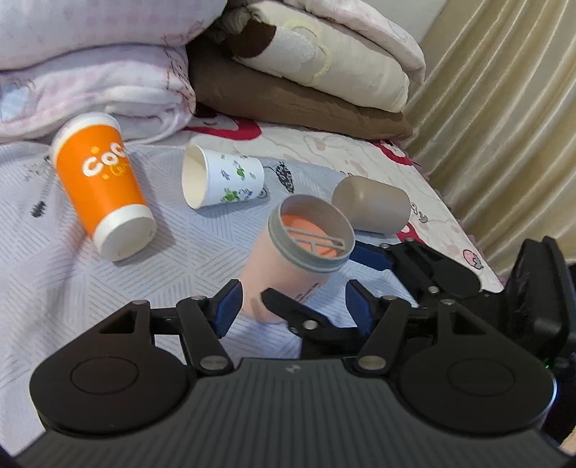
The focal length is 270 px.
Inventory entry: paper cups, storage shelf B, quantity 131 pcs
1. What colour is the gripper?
The gripper is black.
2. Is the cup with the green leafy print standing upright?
No, the cup with the green leafy print is lying on its side.
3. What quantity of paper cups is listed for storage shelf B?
131 pcs
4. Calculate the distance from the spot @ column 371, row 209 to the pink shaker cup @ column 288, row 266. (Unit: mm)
About 217mm.
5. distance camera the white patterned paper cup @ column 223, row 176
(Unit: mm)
About 270mm.
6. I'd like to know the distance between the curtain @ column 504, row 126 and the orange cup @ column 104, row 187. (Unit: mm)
About 1152mm.
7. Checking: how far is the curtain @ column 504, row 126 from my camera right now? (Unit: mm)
About 726mm.
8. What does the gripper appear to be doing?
It appears to be grasping or placing a cup among other cups on a bed.
